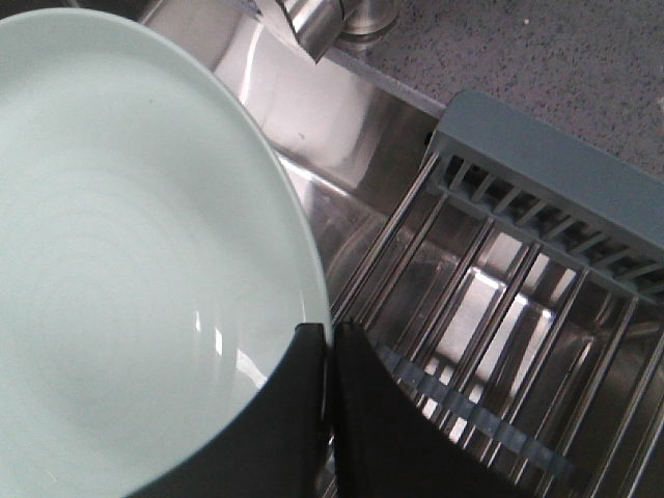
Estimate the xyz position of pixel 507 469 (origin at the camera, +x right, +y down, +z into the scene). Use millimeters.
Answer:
(103, 141, 311)

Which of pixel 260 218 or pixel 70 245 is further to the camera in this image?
pixel 70 245

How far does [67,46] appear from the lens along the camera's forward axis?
153 millimetres

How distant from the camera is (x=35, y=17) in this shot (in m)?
0.145

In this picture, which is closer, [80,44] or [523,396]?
[80,44]

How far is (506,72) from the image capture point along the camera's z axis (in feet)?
1.039

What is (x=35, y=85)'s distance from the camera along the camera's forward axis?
0.545 ft

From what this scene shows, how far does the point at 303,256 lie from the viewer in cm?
13.8

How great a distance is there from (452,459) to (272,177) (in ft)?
0.292

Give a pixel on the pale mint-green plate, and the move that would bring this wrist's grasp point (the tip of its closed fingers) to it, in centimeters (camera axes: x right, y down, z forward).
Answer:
[126, 271], offset (-6.5, -1.8, 4.2)

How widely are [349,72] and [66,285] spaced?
0.223 meters

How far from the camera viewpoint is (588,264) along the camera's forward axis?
0.337 m

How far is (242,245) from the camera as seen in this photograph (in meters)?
0.151

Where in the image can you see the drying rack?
[519, 258]

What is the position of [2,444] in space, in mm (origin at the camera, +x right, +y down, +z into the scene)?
(-108, 69, 169)

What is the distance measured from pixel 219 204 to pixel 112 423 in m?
0.077

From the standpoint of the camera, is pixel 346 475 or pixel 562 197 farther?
pixel 562 197

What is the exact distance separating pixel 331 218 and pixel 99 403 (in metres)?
0.323

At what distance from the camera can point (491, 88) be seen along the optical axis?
1.028ft
